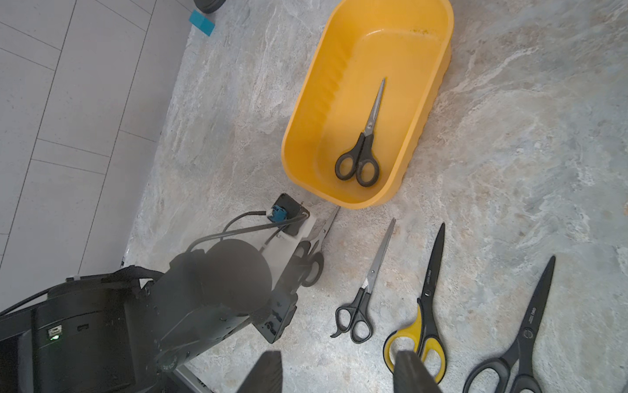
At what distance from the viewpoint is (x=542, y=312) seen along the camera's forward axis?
0.28m

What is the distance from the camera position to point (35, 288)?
0.67 m

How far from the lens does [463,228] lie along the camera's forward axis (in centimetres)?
33.0

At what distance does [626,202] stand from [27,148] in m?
0.93

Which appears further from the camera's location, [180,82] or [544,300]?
[180,82]

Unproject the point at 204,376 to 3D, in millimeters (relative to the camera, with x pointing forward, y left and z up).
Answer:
(520, 184, -285)

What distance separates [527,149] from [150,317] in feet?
1.28

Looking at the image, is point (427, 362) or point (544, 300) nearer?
point (544, 300)

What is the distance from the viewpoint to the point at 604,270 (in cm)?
25.7

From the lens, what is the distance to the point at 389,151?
1.284ft

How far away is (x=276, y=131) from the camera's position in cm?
51.7

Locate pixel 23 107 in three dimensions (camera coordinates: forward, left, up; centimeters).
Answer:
(60.2, 54.6, 15.8)

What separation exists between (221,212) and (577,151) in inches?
20.69

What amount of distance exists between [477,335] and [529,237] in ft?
0.36

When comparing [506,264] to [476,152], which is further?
[476,152]

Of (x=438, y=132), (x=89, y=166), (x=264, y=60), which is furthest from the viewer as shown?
(x=89, y=166)

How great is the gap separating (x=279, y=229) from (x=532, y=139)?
295 millimetres

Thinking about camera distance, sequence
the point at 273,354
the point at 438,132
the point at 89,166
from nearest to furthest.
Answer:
the point at 273,354 → the point at 438,132 → the point at 89,166

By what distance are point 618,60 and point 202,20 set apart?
694 millimetres

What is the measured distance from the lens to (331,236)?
0.43m

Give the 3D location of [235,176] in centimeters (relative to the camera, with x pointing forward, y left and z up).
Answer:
(55.6, 14.2, 3.4)

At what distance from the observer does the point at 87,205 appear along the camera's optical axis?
2.309 ft

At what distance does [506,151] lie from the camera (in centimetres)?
31.6
